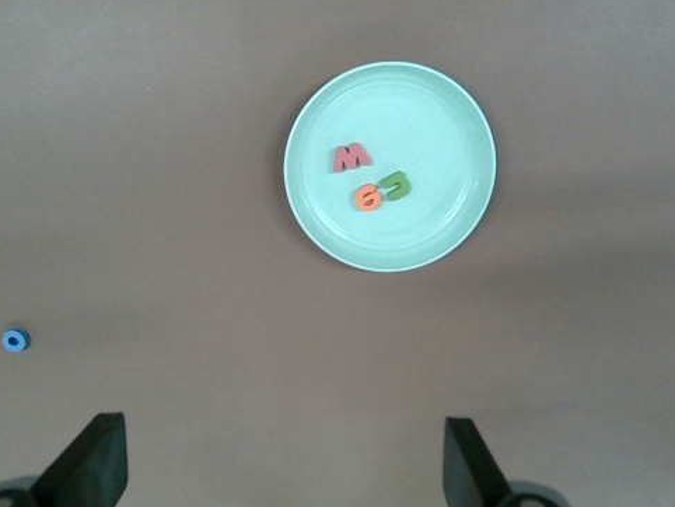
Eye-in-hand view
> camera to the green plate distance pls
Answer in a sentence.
The green plate appears at a camera distance of 510 millimeters.
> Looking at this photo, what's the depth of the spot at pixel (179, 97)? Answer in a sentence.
The spot at pixel (179, 97) has a depth from the camera of 508 millimeters.
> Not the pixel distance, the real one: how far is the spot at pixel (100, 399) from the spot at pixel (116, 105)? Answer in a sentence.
A string stretched from the spot at pixel (100, 399) to the spot at pixel (116, 105) would measure 324 millimeters.
